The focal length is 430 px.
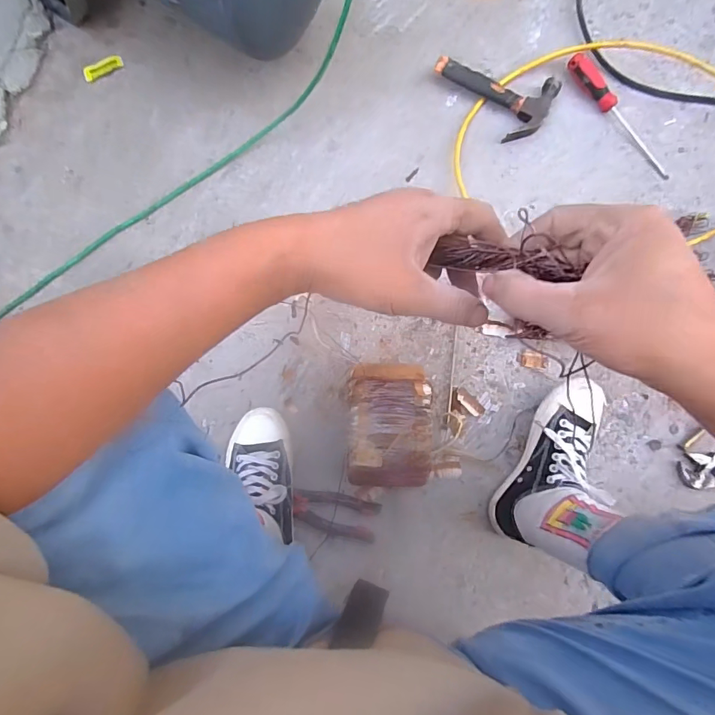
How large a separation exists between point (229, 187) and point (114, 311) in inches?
22.73

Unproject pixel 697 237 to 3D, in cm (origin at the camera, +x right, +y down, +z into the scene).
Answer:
(52.5, -18.6, 67.1)

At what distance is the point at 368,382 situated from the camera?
531mm

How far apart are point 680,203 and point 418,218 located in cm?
70.4

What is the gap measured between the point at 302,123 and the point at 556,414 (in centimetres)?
60.4

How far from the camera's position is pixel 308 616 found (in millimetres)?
381

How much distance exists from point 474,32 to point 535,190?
0.293 m

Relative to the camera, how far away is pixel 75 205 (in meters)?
0.703

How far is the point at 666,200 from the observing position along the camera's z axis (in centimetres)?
70.5

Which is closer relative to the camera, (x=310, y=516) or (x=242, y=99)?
(x=310, y=516)

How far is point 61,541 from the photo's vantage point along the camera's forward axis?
0.251 meters

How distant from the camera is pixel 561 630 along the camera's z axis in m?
0.392

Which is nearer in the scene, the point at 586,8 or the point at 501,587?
the point at 501,587

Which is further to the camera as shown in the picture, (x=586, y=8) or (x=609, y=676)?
(x=586, y=8)

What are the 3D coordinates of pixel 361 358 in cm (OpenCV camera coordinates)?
(0.7, 0.1, 69.0)

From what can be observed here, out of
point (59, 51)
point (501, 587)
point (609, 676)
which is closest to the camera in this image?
point (609, 676)

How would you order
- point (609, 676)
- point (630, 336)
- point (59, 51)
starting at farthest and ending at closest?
point (59, 51) > point (609, 676) > point (630, 336)

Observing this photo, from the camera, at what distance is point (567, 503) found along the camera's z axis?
54.3 cm

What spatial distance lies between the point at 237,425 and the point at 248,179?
0.395 m

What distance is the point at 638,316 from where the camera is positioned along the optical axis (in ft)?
0.640

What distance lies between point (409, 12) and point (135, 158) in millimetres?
524

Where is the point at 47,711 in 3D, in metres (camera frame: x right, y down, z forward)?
(-0.103, 0.118, 0.144)

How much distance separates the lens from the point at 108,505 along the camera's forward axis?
26.7 centimetres
